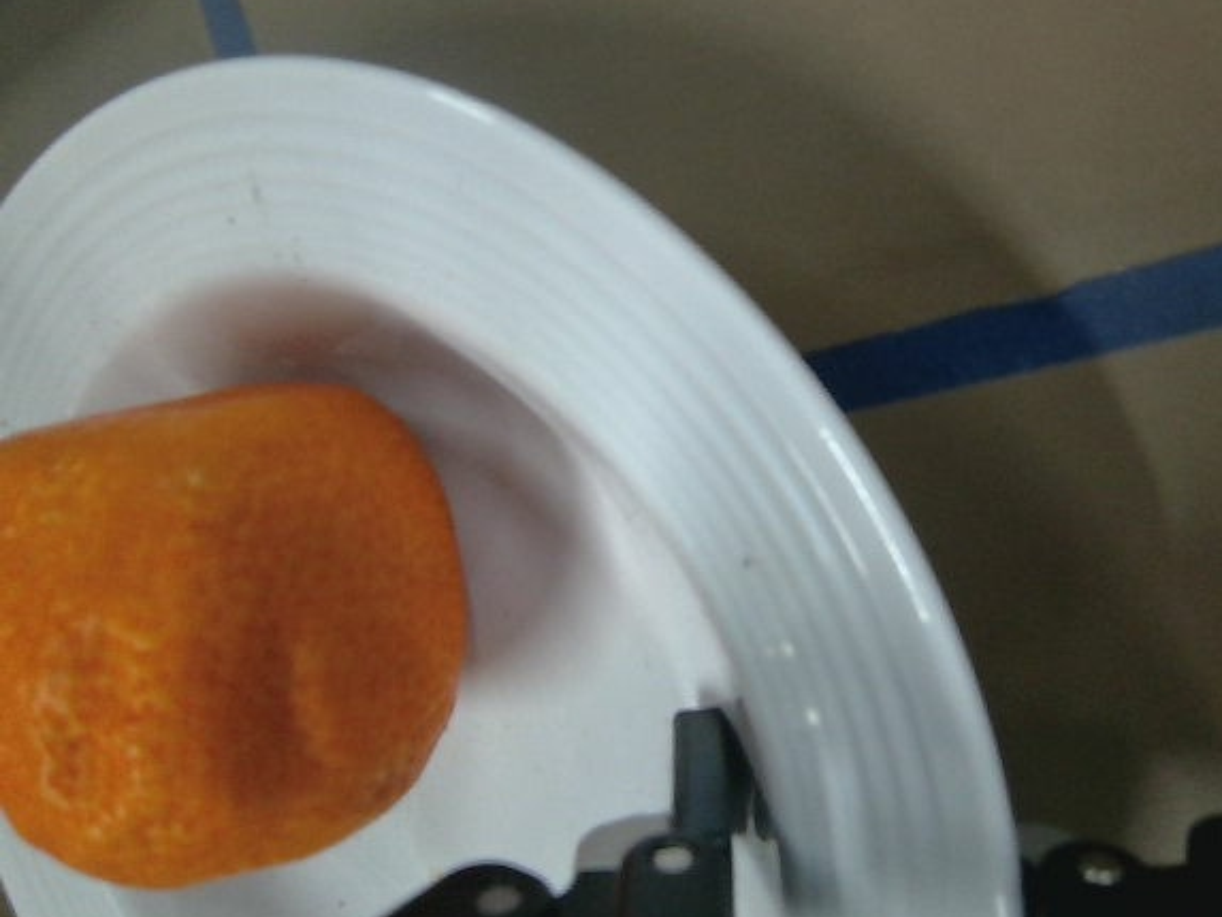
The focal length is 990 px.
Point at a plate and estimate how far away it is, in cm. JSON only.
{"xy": [685, 534], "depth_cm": 12.5}
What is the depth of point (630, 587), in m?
0.160
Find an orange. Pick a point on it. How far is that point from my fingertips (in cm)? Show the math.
Where the fingertips would meet: pixel (759, 775), depth ≈ 16.0 cm
Orange: pixel (235, 587), depth ≈ 13.5 cm
Ahead = object depth - fingertip depth = 13.5 - 16.0 = -2.5 cm
Right of the fingertips ≈ -7.3 cm
Down from the fingertips ≈ -3.5 cm
Distance = sqrt(ahead^2 + right^2 + down^2) = sqrt((-2.5)^2 + (-7.3)^2 + (-3.5)^2) = 8.5 cm
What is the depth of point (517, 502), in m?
0.167
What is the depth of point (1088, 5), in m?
0.122
